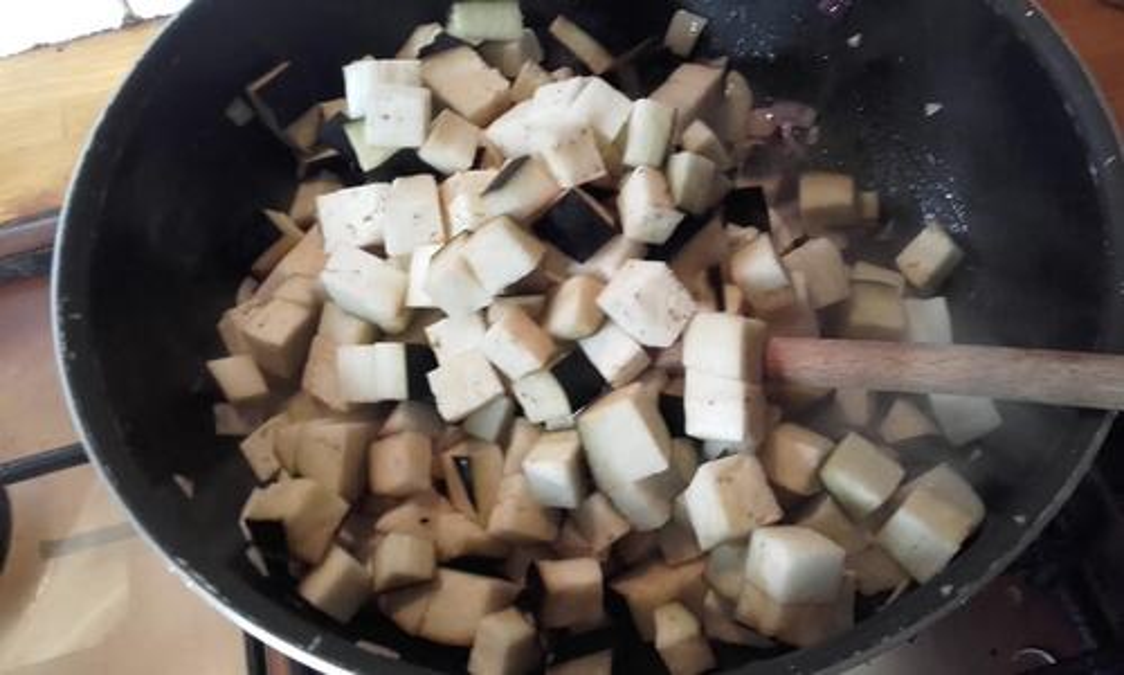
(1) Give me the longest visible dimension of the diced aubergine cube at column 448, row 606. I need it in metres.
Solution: approx. 0.03 m
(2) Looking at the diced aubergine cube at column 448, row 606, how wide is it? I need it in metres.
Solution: approx. 0.02 m
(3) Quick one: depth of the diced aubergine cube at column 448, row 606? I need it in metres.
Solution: approx. 0.43 m
